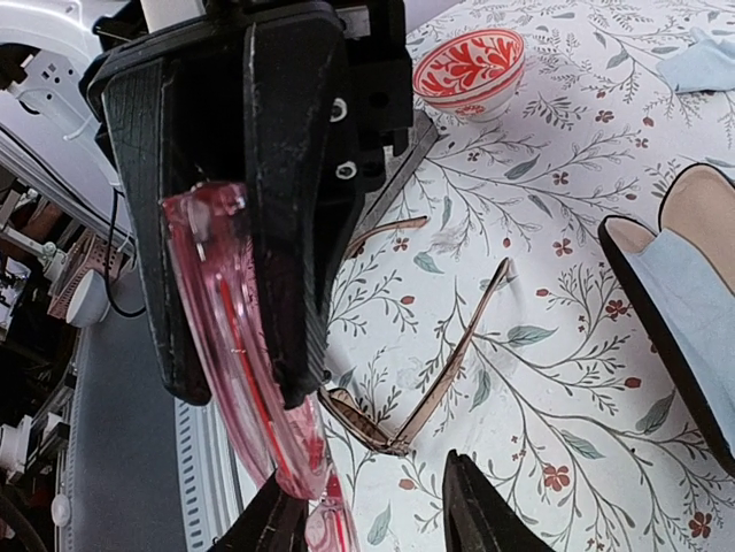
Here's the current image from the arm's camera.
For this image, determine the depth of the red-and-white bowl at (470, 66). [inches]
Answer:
Roughly 14.1 inches
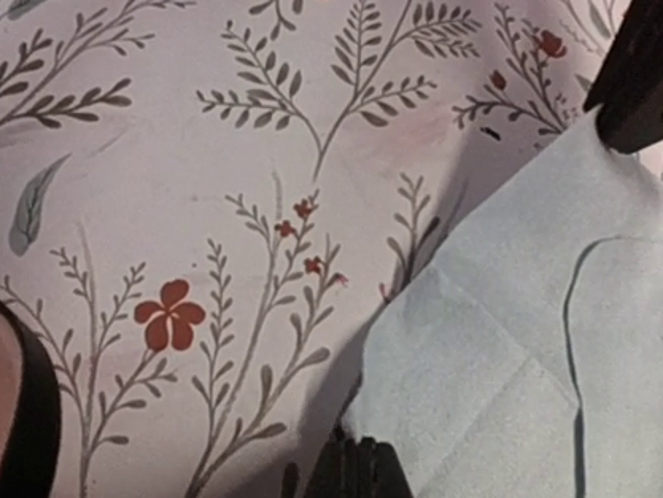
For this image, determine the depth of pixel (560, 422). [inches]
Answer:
Roughly 4.5 inches
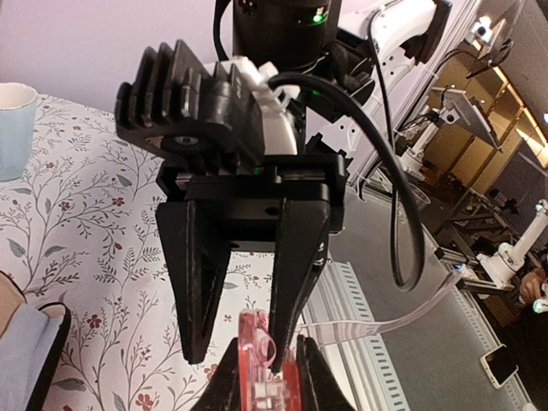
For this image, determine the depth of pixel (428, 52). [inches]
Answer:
Roughly 13.4 inches
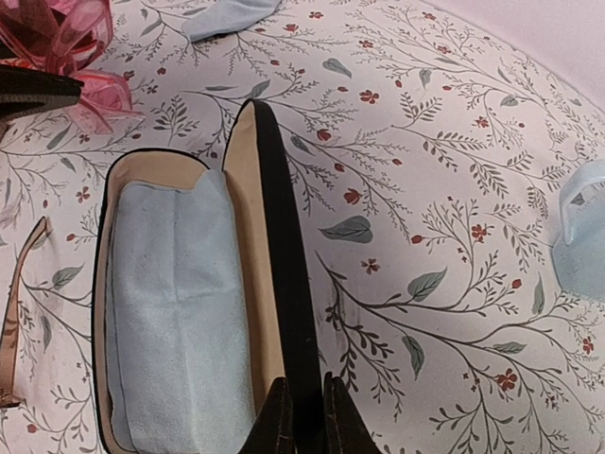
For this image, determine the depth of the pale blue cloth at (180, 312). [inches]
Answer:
Roughly 5.5 inches
